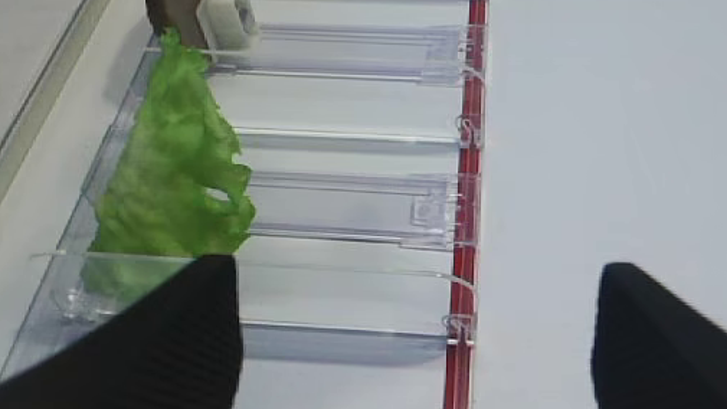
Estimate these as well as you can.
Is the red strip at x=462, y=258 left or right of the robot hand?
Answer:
Right, that's it.
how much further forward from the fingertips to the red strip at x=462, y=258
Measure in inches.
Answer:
About 7.0 inches along the axis.
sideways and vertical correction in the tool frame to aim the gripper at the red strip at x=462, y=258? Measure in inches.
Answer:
It's 0.7 inches right and 3.8 inches down.
